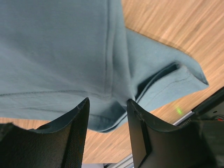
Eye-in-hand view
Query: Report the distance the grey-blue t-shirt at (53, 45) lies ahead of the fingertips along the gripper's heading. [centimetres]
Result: 1.3 cm.
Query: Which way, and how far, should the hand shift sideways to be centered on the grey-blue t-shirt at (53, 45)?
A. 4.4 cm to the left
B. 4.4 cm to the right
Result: A.
